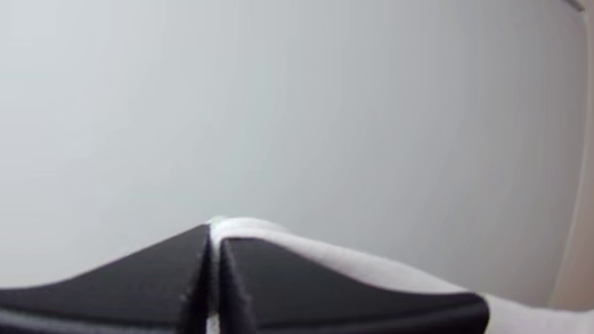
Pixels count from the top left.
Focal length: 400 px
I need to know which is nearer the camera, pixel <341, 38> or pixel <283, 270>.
Pixel <283, 270>.
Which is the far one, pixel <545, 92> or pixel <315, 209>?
Pixel <545, 92>.
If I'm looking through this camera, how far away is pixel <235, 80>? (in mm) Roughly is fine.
610 mm.
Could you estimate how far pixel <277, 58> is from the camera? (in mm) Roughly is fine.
627 mm.
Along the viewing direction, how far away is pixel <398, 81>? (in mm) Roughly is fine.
701 mm.
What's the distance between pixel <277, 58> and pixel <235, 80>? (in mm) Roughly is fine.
79 mm.
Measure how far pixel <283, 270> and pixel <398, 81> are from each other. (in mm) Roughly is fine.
681 mm.
